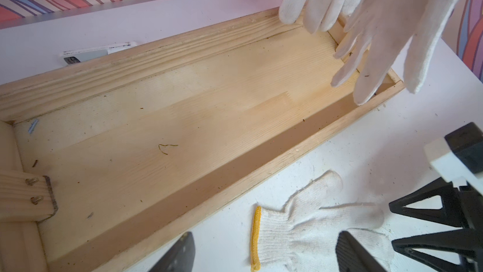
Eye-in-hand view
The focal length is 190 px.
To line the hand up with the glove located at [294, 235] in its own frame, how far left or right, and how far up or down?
The gripper should go 4.0 centimeters to the right and 15.4 centimeters down.
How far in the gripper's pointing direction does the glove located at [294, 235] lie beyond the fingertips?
Approximately 11.9 centimeters.
